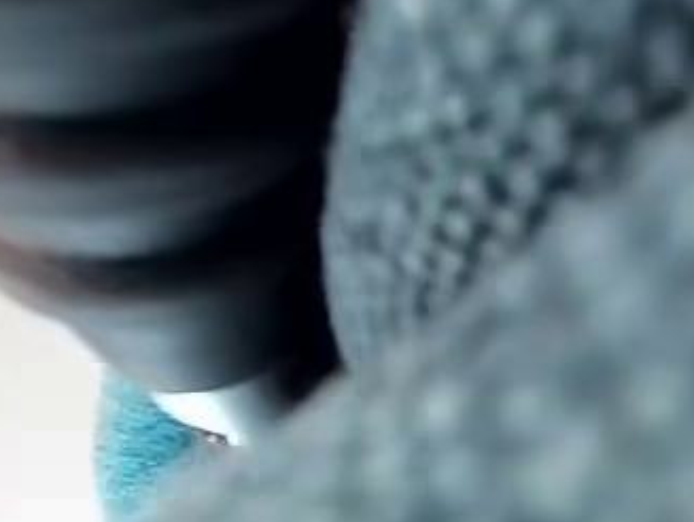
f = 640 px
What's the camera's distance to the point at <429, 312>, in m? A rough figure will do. 0.07m
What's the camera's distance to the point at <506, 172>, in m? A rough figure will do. 0.06m
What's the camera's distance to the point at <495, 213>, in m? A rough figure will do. 0.06m
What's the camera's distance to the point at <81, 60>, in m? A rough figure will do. 0.07m
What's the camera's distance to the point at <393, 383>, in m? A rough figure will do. 0.06m
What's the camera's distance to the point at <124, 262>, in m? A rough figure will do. 0.08m
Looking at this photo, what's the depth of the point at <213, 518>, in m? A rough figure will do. 0.07m
